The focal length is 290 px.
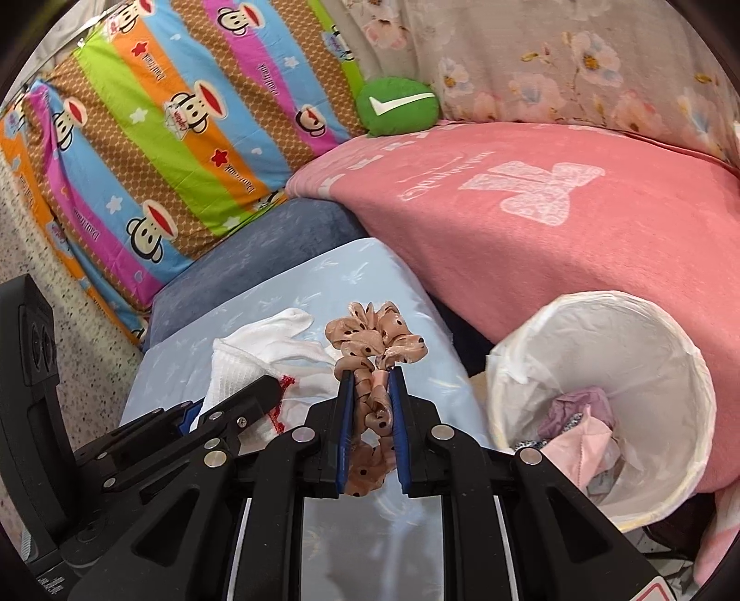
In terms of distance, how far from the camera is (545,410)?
0.346 meters

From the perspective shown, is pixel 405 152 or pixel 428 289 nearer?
pixel 428 289

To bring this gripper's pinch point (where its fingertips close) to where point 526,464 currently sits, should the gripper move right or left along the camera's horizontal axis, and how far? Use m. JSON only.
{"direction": "right", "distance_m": 0.041}

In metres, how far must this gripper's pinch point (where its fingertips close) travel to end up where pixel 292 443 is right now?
0.061

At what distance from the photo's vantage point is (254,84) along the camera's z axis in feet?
2.350

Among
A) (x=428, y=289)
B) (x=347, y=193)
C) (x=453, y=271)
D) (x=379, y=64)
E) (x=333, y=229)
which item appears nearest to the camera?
(x=453, y=271)

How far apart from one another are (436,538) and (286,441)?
0.596ft

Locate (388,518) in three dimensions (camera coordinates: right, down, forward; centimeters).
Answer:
(1.4, 17.0, 19.1)

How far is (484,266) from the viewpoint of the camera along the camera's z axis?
42.1 centimetres

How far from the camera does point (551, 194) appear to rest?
1.188 ft

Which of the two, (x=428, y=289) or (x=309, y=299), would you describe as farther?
(x=428, y=289)

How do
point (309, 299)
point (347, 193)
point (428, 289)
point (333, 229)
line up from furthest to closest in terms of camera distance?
point (333, 229), point (347, 193), point (428, 289), point (309, 299)

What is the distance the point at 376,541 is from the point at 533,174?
583 mm

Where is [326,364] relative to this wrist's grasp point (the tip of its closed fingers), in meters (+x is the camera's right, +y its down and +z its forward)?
(-0.026, -0.007, 0.026)

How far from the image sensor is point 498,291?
41.7 cm

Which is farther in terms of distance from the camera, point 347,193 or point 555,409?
point 347,193

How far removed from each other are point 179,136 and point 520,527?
3.678ft

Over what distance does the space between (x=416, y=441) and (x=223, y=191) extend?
1073 millimetres

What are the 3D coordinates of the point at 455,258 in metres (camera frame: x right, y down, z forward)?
(0.144, -0.090, 0.474)

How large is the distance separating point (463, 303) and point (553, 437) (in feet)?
0.964

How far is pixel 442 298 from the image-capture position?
1.918 ft

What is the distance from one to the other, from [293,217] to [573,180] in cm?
76.1

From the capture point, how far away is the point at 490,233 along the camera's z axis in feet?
1.223

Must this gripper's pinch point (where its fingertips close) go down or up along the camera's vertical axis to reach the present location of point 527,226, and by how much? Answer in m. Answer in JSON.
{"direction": "up", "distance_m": 0.149}

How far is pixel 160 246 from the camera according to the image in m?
0.799

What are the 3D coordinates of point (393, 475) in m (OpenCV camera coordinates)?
(0.019, 0.142, 0.219)

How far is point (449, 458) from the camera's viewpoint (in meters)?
0.068
